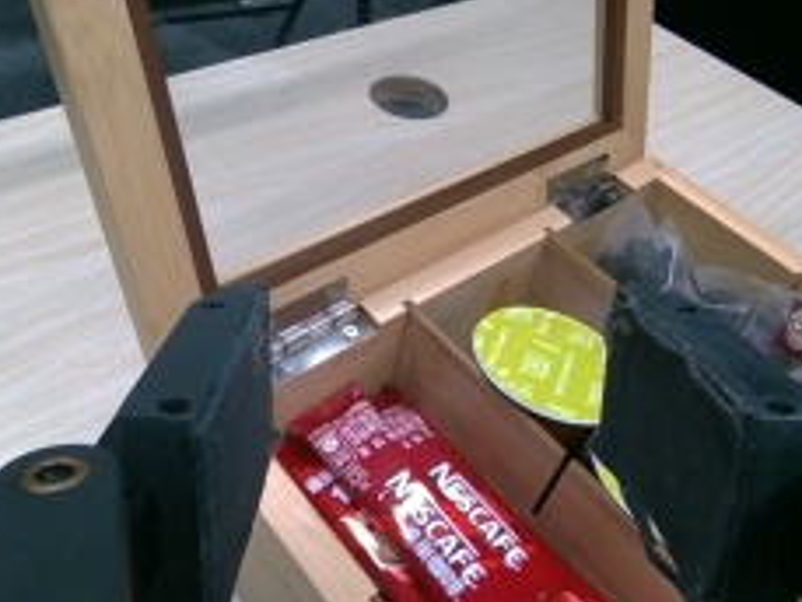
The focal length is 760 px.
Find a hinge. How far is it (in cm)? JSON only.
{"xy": [323, 320], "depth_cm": 23.8}
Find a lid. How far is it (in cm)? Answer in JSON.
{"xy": [302, 148], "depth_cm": 22.8}
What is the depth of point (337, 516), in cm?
22.4
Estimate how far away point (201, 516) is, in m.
0.074
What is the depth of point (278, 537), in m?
0.189
